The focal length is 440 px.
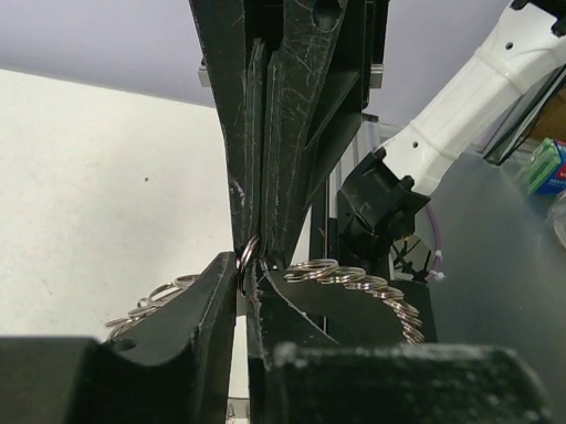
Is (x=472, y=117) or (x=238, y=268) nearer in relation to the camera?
(x=238, y=268)

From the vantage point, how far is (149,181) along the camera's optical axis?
601 millimetres

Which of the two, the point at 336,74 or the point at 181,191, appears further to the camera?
the point at 181,191

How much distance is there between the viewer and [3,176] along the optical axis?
1.824 feet

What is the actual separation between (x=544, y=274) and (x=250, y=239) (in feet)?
2.061

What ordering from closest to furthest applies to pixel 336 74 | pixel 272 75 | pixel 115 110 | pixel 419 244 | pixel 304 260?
1. pixel 272 75
2. pixel 336 74
3. pixel 304 260
4. pixel 419 244
5. pixel 115 110

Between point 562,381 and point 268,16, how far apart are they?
0.575 metres

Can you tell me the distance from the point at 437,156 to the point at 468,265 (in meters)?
0.235

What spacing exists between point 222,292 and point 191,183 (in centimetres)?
52.1

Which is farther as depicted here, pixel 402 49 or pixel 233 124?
pixel 402 49

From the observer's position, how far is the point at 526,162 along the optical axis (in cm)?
77.7

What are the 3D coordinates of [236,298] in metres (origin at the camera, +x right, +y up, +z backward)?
(-0.015, -0.027, -0.133)

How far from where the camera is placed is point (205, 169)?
639mm

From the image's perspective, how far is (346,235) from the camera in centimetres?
57.7

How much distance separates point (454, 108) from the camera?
1.442ft

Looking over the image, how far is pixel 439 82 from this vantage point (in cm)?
74.4

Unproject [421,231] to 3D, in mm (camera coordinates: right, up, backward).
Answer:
(202, -28, -650)

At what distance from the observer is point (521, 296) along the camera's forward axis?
1.971ft

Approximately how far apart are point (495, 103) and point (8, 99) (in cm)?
67.9

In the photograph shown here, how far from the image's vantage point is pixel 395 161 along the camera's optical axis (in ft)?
1.549

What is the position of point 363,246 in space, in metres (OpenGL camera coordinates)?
(0.099, -0.043, -0.548)

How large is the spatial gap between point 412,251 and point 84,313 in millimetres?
427

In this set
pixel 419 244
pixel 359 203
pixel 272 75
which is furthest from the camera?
pixel 419 244
